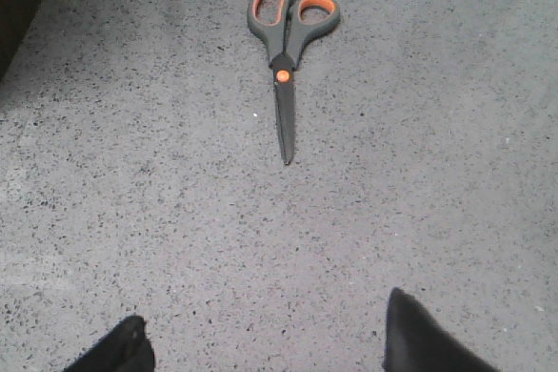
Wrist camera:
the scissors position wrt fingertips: 0.6 in to the right, 2.9 in up, 12.7 in forward
